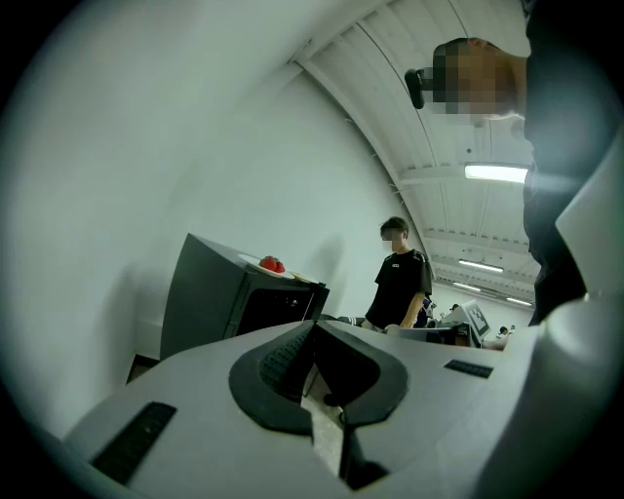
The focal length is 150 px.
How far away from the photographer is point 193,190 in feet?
2.268

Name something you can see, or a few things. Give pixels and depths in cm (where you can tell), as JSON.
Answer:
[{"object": "fridge", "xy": [210, 293], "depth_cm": 29.2}, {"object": "black shirt", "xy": [400, 284]}]

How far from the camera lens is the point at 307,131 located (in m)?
1.092

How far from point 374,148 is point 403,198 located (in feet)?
3.485

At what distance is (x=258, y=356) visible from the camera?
2.38 inches

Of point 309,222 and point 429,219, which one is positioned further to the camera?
point 429,219

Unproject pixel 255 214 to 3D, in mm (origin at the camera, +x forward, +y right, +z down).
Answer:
(966, -393, -236)

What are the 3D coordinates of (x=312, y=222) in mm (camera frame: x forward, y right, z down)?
(1275, -3, -231)

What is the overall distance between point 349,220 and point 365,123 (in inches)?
45.80

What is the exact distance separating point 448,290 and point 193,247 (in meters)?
6.118

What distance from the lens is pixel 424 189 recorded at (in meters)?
2.003

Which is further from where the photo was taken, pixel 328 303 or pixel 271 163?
pixel 328 303

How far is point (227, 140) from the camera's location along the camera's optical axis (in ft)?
2.453

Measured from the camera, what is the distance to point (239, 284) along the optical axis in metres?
0.263

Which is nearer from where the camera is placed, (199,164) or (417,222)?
(199,164)

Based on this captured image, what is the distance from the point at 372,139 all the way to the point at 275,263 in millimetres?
1968

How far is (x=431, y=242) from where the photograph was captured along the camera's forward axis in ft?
10.474

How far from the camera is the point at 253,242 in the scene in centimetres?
98.8
